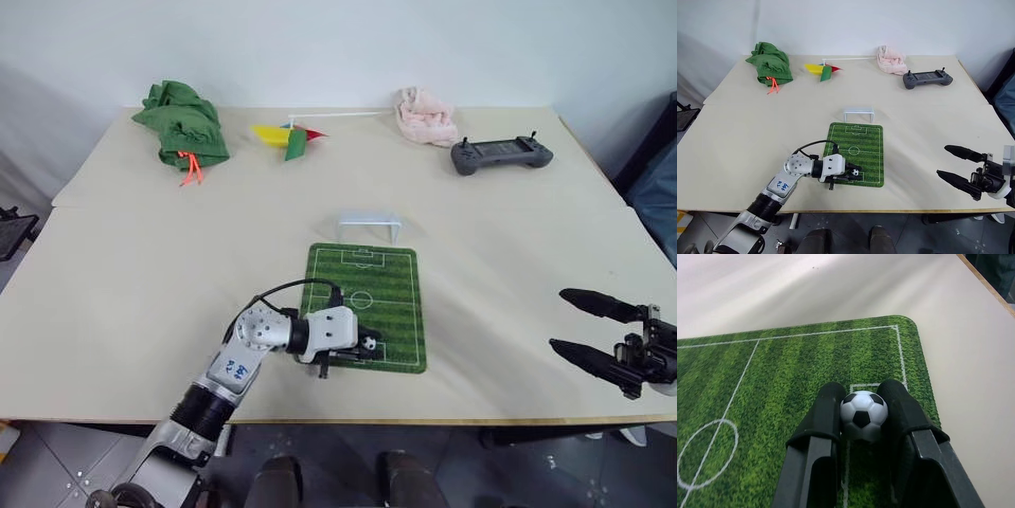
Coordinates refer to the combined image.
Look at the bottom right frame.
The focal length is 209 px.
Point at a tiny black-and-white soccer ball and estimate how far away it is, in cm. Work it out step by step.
Position in the image: (863, 415)
Edges: (860, 438), (866, 391)
Apparent size = sqrt((866 - 860)^2 + (438 - 391)^2) = 47 px
Physical size ≈ 1.8 cm
Depth = focal length * physical size / apparent size = 209 * 1.8 / 47 = 8.0 cm
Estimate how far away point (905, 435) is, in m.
0.063
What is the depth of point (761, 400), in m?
0.124
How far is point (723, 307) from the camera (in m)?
0.215
